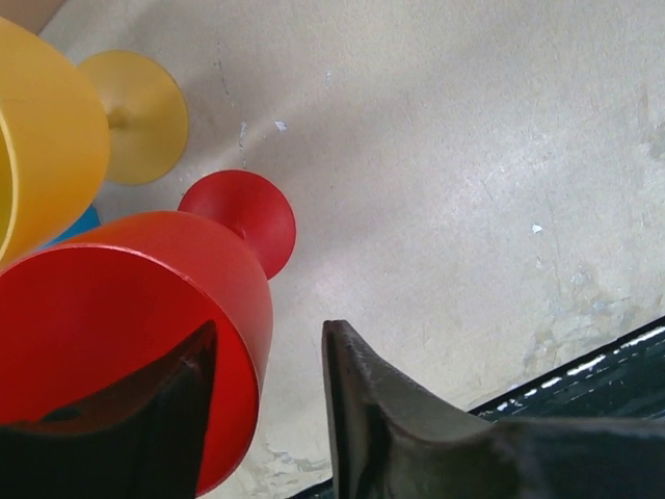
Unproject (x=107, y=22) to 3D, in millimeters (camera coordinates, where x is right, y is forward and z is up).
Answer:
(-124, 237, 125)

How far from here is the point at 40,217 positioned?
0.11 m

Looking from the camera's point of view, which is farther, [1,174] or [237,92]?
[237,92]

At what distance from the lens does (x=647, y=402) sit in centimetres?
31.2

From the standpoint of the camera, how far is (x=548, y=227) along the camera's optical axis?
27.8 cm

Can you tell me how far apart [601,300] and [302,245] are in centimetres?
19.3

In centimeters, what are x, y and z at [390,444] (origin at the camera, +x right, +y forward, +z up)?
(0.8, 6.6, -2.9)

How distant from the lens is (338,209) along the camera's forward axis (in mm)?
271

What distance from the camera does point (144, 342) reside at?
0.18 metres

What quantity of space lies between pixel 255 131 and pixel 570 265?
210mm

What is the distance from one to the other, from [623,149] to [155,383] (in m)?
0.28

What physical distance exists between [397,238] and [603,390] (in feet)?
0.58

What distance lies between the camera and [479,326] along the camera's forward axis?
297mm

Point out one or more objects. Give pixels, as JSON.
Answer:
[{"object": "red wine glass", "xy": [115, 312]}]

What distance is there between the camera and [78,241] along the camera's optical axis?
0.348 feet

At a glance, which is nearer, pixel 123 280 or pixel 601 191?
pixel 123 280

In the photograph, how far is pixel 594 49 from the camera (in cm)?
24.8

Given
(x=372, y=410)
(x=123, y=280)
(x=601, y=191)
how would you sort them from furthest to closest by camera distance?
(x=601, y=191), (x=123, y=280), (x=372, y=410)
